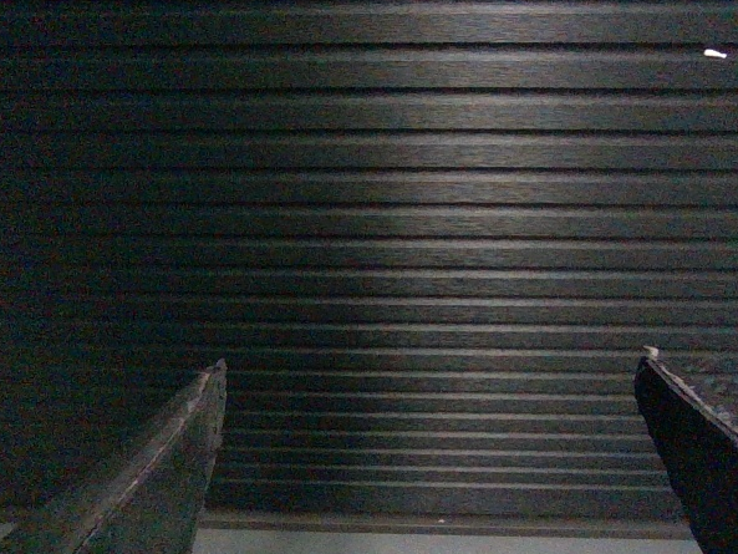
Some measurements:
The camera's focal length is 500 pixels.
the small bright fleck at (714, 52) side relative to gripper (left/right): right
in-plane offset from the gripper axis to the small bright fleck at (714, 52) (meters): 0.16 right and 0.04 up
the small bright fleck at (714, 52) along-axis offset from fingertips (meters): 0.21
